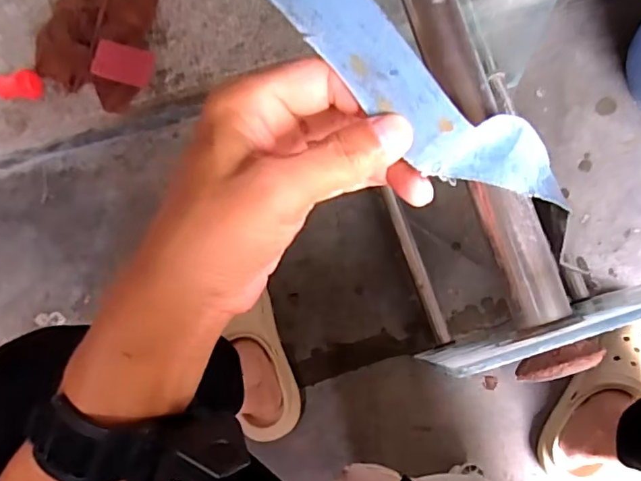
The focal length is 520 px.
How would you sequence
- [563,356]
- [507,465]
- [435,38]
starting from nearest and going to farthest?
[563,356], [435,38], [507,465]

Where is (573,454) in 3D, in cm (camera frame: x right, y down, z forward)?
(33.7, 28.4, 63.6)

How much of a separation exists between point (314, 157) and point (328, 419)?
62.1cm

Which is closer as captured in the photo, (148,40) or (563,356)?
(563,356)

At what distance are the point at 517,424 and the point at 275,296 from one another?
40.8 centimetres

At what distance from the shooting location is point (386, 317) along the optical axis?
2.515 feet

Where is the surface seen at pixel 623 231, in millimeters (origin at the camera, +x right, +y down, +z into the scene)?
(458, -11, 750)

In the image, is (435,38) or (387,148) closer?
(387,148)

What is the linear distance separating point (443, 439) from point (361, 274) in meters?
0.275

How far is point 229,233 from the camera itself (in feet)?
0.651

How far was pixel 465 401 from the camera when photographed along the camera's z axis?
736 mm

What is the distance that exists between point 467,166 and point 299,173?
81 millimetres

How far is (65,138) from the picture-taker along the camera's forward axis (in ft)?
2.781

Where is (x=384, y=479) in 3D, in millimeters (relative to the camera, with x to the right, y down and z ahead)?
(66, 246, 505)

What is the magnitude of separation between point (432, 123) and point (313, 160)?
0.165 ft

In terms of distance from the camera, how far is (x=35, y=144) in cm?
84.1

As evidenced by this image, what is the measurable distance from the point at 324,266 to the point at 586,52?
52.5 cm

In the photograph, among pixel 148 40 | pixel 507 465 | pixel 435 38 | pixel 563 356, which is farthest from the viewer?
pixel 148 40

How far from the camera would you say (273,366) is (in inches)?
28.53

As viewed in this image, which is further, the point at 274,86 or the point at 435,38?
the point at 435,38

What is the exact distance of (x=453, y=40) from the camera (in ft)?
0.834

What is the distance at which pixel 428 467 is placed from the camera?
28.52 inches

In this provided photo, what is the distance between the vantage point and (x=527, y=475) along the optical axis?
0.701 m
